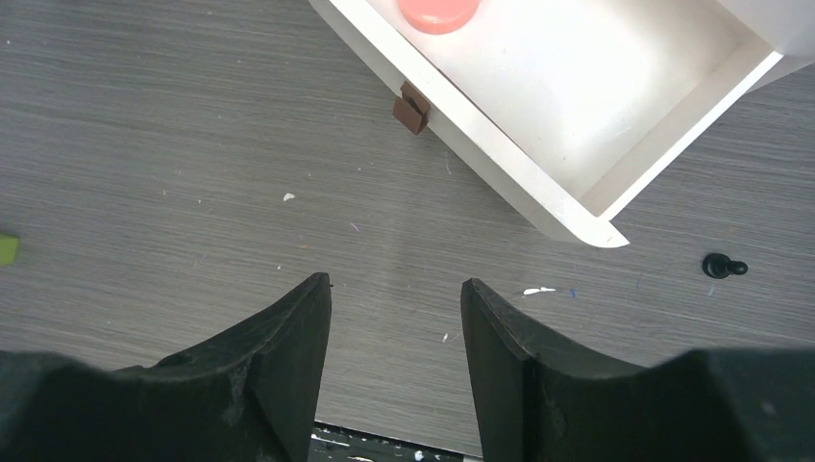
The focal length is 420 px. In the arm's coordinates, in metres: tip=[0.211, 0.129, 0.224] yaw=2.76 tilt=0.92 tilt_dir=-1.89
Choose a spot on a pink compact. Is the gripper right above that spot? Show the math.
Pink compact: pixel (439, 19)
Going straight down, the gripper lands at: (418, 268)
Error right in the image ≈ 0.018 m
Error up in the image ≈ 0.164 m
Image right, in the arm's axes = (cos(yaw), sin(yaw)) = (cos(2.76), sin(2.76)) = (-0.928, 0.372)
Image up, in the arm's axes = (-sin(yaw), cos(yaw)) = (-0.372, -0.928)
Move = error right × image right + error up × image up = 0.018 × (-0.928, 0.372) + 0.164 × (-0.372, -0.928) = (-0.078, -0.145) m
Target = tip + move = (0.211, 0.129) + (-0.078, -0.145) = (0.133, -0.016) m
Distance to move = √((-0.078)² + (-0.145)²) = 0.165 m
Lined up (within 0.02 m)? 0.165 ≥ 0.02, so no
